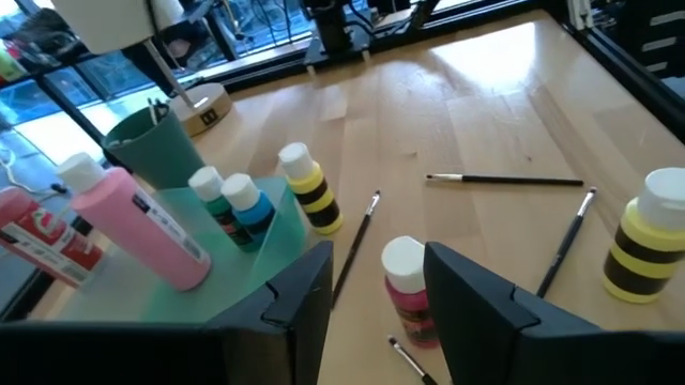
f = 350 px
**Question:** In this wrist-cam shot, is the red bottle seen at <39, 236> on the left or the right side of the fingers?
**Answer:** Left

**Question:** In this wrist-cam shot, is the small pink bottle seen at <402, 250> on the left or the right side of the fingers?
**Answer:** Right

**Question:** What depth would a depth sensor at the camera report for the red bottle seen at <39, 236>? Use mm.
**Answer:** 349 millimeters

**Question:** From this vantage point, how far off is the small pink bottle seen at <402, 250>? Use mm.
**Answer:** 200 millimeters

